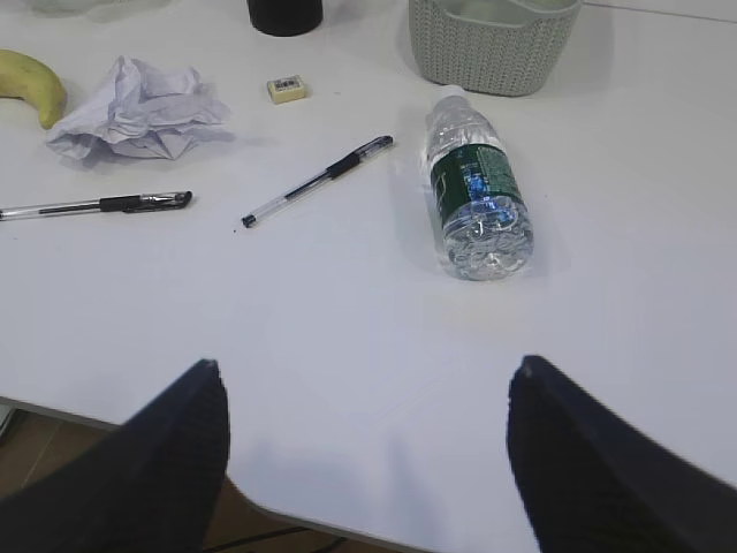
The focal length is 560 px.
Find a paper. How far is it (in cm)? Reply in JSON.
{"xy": [146, 112], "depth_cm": 42.3}
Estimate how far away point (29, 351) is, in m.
0.358
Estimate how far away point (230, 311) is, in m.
0.377
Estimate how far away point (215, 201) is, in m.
0.442
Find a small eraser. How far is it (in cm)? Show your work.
Position in the image: (288, 89)
Edge pixels: (270, 93), (304, 85)
Span in the image = sqrt((304 - 270)^2 + (93 - 85)^2) = 35 px
Actual span: about 3.3 cm
Distance = focal length * actual span / span in the image = 560 * 3.3 / 35 = 52.8 cm
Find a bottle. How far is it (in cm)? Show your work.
Position in the image: (487, 229)
Edge pixels: (434, 193), (511, 171)
Span in the image = sqrt((511 - 434)^2 + (193 - 171)^2) = 80 px
Actual span: about 5.4 cm
Distance = focal length * actual span / span in the image = 560 * 5.4 / 80 = 37.8 cm
